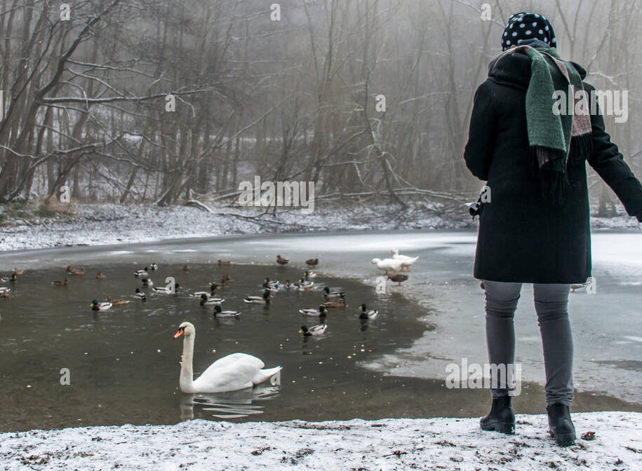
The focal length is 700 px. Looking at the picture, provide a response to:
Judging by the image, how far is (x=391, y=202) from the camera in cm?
2977

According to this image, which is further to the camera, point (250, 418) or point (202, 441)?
point (250, 418)

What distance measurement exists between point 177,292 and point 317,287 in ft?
7.61

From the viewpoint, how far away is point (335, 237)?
2356 cm

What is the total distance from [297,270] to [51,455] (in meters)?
11.0

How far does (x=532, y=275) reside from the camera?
336cm

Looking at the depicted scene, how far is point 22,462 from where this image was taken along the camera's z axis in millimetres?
3104

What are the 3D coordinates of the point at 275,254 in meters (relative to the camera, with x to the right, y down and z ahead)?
(-1.17, 0.47, 17.66)

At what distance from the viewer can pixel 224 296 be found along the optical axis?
10710mm

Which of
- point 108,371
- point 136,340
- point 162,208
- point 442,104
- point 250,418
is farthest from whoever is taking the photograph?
point 442,104

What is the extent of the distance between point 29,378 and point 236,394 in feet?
5.84

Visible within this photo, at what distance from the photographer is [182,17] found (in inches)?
881

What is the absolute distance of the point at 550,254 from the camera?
3393 mm

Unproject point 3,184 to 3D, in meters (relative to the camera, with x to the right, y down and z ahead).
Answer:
(-10.14, -1.62, 21.59)

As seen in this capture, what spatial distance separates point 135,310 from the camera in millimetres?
9468

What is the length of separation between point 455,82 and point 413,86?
7.35ft

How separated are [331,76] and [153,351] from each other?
2548 centimetres

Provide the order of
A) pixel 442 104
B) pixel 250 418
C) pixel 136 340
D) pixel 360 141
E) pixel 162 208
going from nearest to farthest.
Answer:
pixel 250 418 < pixel 136 340 < pixel 162 208 < pixel 360 141 < pixel 442 104

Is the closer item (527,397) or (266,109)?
(527,397)

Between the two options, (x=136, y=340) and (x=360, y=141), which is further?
(x=360, y=141)

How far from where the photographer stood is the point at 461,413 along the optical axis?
479 cm

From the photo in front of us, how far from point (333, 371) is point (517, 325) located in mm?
3003

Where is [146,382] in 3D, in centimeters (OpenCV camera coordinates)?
(-146, 123, 574)
